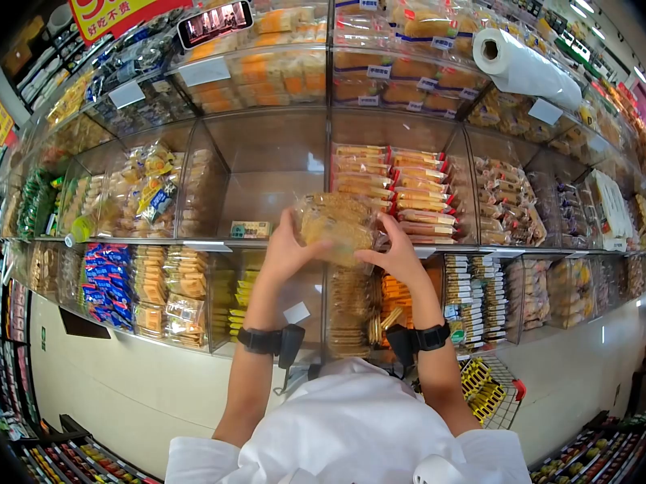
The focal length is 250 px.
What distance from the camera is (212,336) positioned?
578 mm

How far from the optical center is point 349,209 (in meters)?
0.371

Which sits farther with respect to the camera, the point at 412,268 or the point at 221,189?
the point at 221,189

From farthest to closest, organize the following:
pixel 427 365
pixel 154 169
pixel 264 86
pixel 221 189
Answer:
pixel 221 189 → pixel 154 169 → pixel 264 86 → pixel 427 365

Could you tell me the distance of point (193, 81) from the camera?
13.56 inches

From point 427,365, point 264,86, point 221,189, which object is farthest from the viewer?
point 221,189

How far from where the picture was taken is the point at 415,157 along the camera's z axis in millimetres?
552

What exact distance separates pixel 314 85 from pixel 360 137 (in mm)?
198

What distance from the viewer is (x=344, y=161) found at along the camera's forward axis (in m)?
0.556

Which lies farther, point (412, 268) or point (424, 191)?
point (424, 191)

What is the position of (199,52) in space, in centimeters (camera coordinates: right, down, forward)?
(-24.1, -36.8, 32.9)

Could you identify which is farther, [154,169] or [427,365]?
[154,169]

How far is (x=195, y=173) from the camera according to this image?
54.8 cm

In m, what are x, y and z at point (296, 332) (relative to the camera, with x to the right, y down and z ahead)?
(-0.040, 0.138, 0.361)

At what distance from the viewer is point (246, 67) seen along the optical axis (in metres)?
0.354

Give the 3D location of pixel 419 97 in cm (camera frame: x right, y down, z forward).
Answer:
(19.2, -29.3, 41.2)

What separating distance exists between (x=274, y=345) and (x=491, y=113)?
626mm

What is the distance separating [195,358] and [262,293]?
137.5 cm

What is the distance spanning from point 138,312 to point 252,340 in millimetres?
527

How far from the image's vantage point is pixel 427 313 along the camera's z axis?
339 millimetres

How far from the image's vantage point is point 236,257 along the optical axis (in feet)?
2.520

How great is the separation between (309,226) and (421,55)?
0.346m

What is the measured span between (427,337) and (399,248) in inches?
5.69
